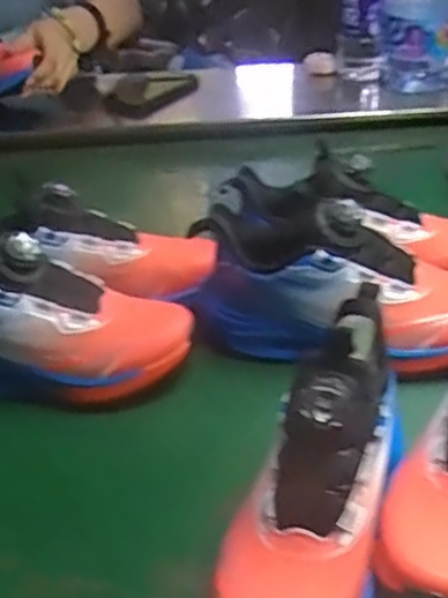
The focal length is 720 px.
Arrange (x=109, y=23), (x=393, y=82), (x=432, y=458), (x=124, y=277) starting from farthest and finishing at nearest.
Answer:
(x=109, y=23)
(x=393, y=82)
(x=124, y=277)
(x=432, y=458)

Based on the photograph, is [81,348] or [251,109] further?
[251,109]

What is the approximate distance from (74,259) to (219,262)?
0.389ft

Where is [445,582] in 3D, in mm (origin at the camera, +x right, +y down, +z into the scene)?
(116, 148, 360)

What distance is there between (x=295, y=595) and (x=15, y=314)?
30.6cm

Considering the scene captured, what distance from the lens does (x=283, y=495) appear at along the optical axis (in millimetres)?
388

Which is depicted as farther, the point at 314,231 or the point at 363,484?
the point at 314,231

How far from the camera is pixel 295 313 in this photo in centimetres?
57.0

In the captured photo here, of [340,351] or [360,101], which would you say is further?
[360,101]

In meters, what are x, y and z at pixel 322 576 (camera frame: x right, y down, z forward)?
(0.051, 0.144, 0.360)

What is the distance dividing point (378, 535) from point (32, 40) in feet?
2.876

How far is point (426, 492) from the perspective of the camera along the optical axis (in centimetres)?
40.1

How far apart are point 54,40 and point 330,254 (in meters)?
0.672

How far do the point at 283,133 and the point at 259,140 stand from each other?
34mm

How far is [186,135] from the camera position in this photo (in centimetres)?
99.0

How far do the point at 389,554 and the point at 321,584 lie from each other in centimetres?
4.4

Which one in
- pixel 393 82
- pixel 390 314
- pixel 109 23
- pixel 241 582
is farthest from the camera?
pixel 109 23

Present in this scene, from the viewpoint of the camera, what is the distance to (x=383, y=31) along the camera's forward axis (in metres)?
1.080

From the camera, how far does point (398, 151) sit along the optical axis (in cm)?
105.8

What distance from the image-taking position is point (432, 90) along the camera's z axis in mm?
1074

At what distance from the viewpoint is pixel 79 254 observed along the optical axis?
2.001 feet

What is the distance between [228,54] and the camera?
1915 mm

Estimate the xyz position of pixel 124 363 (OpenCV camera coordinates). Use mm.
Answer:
(-76, 50, 559)
